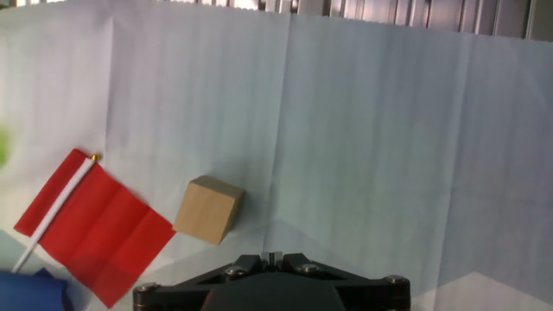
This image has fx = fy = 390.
Query: Kindly provide the distance between the red flag located at (108, 234) and the cube located at (212, 198). Measure in cm. Leave out the unit.
Result: 17.1
Query: Could you tell me the width of the cube (cm)? Leave out the unit.
Result: 6.2
Query: Who's closer to the camera, the red flag or the cube?
Result: cube
